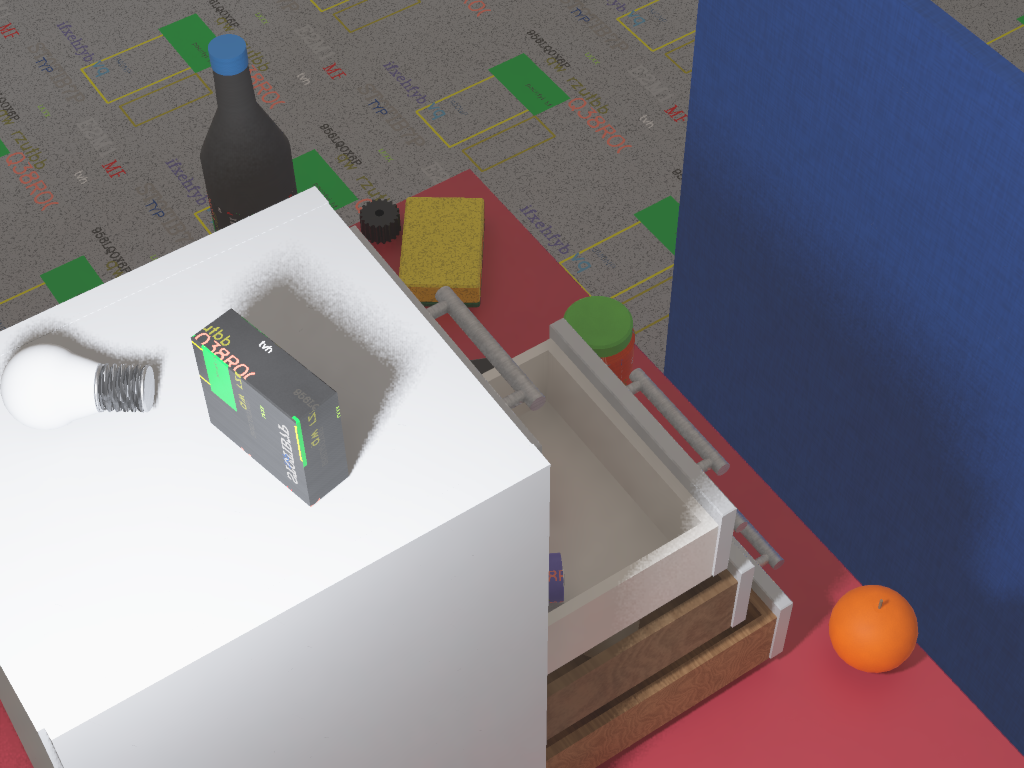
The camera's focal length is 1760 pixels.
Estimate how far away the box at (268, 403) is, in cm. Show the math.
True size ≈ 10.4 cm
Edge pixels: (191, 337), (347, 470)
Apparent size = √((347 − 191)² + (470 − 337)²) = 205 px
Distance = focal length × true size ÷ apparent size = 1760 × 10.4 ÷ 205 = 89.3 cm
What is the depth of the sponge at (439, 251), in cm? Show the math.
True size ≈ 7.5 cm
Edge pixels: (401, 249), (482, 254)
Apparent size = √((482 − 401)² + (254 − 249)²) = 81 px
Distance = focal length × true size ÷ apparent size = 1760 × 7.5 ÷ 81 = 163.0 cm
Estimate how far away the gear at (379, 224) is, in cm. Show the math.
True size ≈ 4.0 cm
Edge pixels: (377, 200), (382, 242)
Apparent size = √((382 − 377)² + (242 − 200)²) = 42 px
Distance = focal length × true size ÷ apparent size = 1760 × 4.0 ÷ 42 = 167.6 cm
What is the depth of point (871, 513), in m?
1.963
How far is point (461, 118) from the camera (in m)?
2.680
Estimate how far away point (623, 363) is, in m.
1.439
